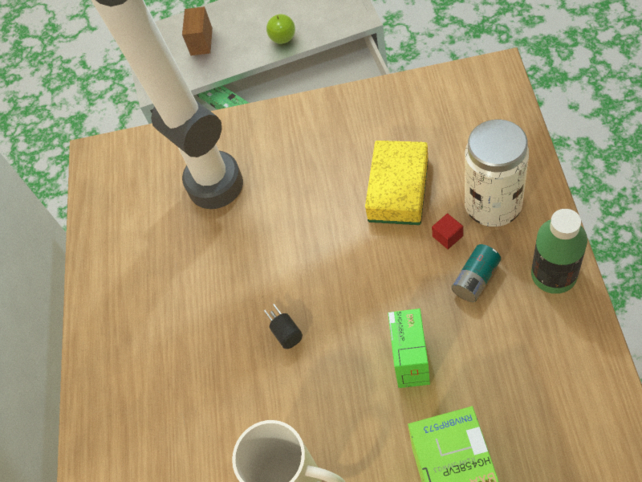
Prompt: Which is farther out, the bottle near (558, 252) or the sponge near (397, 182)?
[A] the bottle
[B] the sponge
Response: B

Prompt: Now find how far the bottle near (558, 252) is from the battery near (476, 273).
[A] 51 mm
[B] 102 mm
Response: B

Prompt: Report the depth value at the plug near (284, 329).
[A] 1557 mm
[B] 904 mm
Response: B

Prompt: Quick check: how far is the plug near (284, 329) from the sponge near (397, 182)?
[A] 233 mm
[B] 110 mm
[C] 493 mm
Response: A

Prompt: closer to camera: the battery near (476, 273) or the spot at (180, 162)?
[A] the spot at (180, 162)
[B] the battery near (476, 273)
Response: B

Prompt: Roughly how far is the spot at (75, 273) from the spot at (280, 429) in the actual scene?
[A] 396 mm
[B] 748 mm
[C] 210 mm
[D] 1411 mm
Response: A

